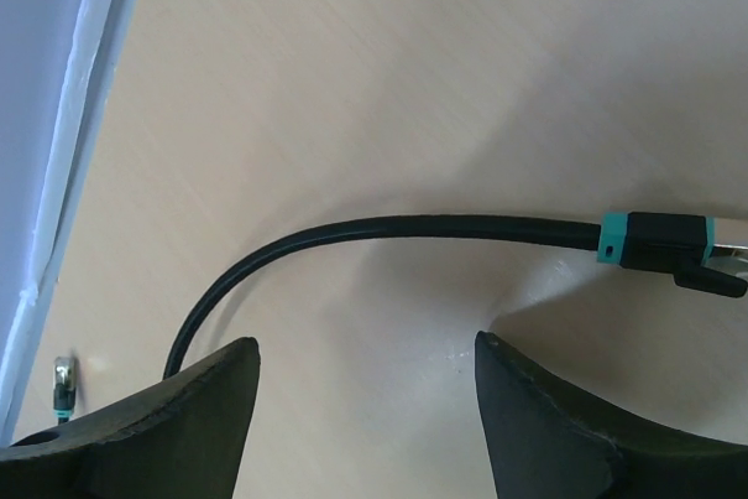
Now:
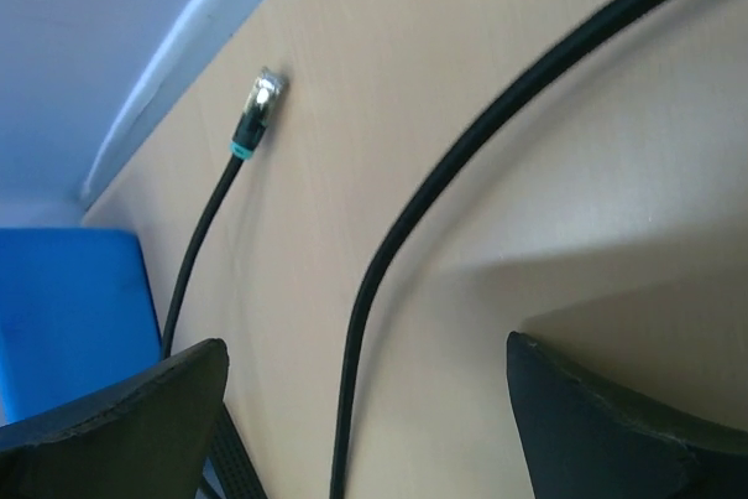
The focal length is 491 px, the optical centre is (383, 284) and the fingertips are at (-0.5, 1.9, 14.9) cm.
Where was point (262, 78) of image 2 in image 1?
[57, 366]
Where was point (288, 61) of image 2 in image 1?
[72, 346]
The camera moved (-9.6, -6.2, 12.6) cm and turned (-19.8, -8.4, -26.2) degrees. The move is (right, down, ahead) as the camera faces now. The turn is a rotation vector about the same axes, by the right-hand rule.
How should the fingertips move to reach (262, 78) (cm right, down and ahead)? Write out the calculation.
In image 1: (57, 366)
Lens distortion: too large to triangulate
Estimated depth ≈ 22.2 cm
Right of the camera = (x − centre x) × depth ÷ focal length = (262 − 383) × 22.2 ÷ 491 = -5.5 cm
Down from the camera = (y − centre y) × depth ÷ focal length = (78 − 284) × 22.2 ÷ 491 = -9.3 cm
Offset = (right, down, depth) − fingertips = (-5.5, -9.3, 22.2) − (-0.5, 1.9, 14.9) = (-5.0, -11.2, 7.3) cm
Between the fingers? no
